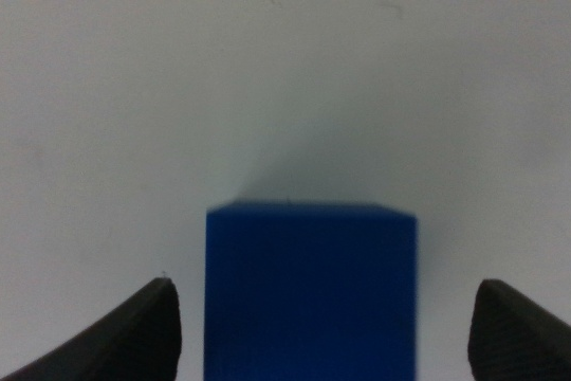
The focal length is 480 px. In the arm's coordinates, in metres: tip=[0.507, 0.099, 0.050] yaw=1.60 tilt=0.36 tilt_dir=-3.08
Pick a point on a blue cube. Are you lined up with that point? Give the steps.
Blue cube: pixel (311, 291)
Where the gripper would land: (324, 312)
Gap right in the picture ≈ -0.004 m
Gap up in the picture ≈ 0.005 m
Picture right, in the arm's axes = (cos(yaw), sin(yaw)) = (cos(1.60), sin(1.60)) = (-0.029, 1.000)
Picture up, in the arm's axes = (-sin(yaw), cos(yaw)) = (-1.000, -0.029)
Move = gap right × picture right + gap up × picture up = -0.004 × (-0.029, 1.000) + 0.005 × (-1.000, -0.029) = (-0.005, -0.004) m
New position = tip + move = (0.507, 0.099) + (-0.005, -0.004) = (0.502, 0.095) m
Length of the move = √((-0.005)² + (-0.004)²) = 0.006 m
Lined up (within 0.02 m)? 0.006 < 0.02, so yes
